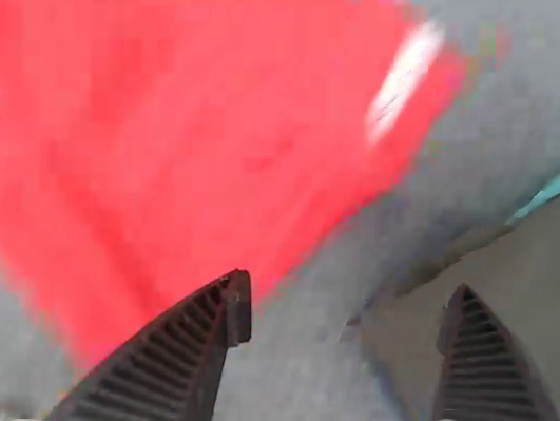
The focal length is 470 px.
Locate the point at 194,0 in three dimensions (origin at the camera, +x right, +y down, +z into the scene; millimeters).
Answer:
(-36, -89, 202)

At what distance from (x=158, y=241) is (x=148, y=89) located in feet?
0.225

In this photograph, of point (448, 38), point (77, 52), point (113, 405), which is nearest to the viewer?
point (113, 405)

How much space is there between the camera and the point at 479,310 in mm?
113

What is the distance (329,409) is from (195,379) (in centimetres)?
18.2

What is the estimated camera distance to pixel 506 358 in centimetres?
9.6

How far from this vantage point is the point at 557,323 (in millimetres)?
209

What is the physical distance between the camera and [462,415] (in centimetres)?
8.2

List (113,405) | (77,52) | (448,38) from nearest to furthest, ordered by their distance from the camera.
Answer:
1. (113,405)
2. (77,52)
3. (448,38)

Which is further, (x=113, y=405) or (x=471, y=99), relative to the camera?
(x=471, y=99)

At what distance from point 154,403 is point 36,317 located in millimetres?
162

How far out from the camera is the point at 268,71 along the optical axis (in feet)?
0.701

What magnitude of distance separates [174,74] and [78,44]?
1.57 inches

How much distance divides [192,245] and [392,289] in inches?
4.13

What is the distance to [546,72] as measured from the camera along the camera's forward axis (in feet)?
0.771

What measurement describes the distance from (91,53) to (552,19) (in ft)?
0.704

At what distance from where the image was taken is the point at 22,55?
19.7 centimetres

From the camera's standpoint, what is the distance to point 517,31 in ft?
0.748

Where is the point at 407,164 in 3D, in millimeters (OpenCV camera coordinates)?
(63, -23, 234)

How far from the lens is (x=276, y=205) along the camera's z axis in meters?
0.228

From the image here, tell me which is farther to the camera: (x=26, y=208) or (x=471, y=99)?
(x=471, y=99)

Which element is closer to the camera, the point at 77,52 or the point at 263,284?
the point at 77,52

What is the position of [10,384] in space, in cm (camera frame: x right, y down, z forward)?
(-12.5, 8.1, 22.2)
